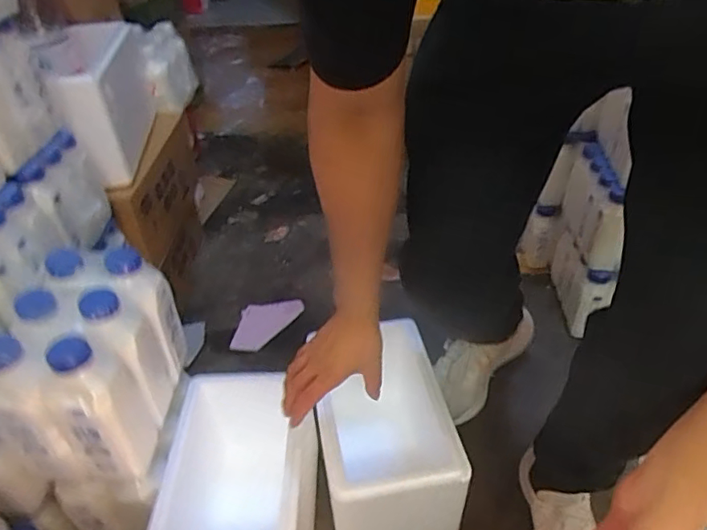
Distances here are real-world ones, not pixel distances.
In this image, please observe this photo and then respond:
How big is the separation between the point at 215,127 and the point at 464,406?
1.299 m

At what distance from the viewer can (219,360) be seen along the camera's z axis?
3.267 ft

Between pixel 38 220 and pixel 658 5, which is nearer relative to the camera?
pixel 658 5

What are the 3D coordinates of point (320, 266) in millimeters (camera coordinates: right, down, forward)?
(-75, 7, 1204)

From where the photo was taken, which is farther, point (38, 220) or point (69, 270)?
point (38, 220)

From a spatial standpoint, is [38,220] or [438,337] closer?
[38,220]

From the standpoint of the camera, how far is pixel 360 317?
22.87 inches

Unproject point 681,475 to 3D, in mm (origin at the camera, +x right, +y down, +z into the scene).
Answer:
(231, 149, 363)

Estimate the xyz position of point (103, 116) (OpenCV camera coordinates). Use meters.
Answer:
(-0.386, -0.225, 0.851)

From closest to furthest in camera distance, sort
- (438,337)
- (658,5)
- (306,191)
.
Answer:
(658,5)
(438,337)
(306,191)

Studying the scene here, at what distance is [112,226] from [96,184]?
0.236ft

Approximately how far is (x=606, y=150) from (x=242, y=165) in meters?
1.023

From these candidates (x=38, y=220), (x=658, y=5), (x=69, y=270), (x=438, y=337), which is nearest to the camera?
(x=658, y=5)

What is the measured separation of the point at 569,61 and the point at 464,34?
0.099 metres

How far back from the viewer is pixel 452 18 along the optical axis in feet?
1.720

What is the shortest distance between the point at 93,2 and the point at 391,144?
90.5 cm

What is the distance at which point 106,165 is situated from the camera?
86.2 centimetres

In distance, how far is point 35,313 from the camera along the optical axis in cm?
55.8

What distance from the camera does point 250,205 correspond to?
4.776 ft

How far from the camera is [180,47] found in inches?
47.84

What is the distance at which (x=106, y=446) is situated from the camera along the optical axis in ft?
1.819

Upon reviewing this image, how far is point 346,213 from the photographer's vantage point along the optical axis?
19.82 inches

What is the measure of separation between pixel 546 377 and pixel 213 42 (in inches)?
69.82
